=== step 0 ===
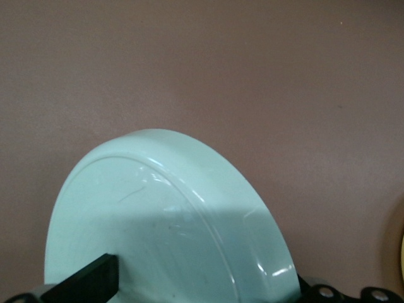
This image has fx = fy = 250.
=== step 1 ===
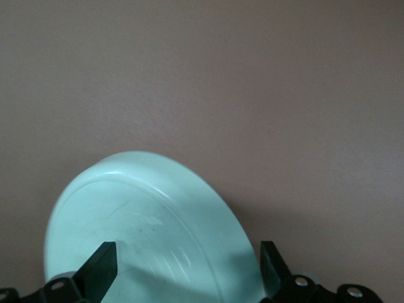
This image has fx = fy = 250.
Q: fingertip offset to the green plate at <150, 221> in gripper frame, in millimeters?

left: 21 millimeters, up: 24 millimeters, back: 16 millimeters

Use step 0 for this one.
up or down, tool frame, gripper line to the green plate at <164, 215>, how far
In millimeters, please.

up: 41 millimeters

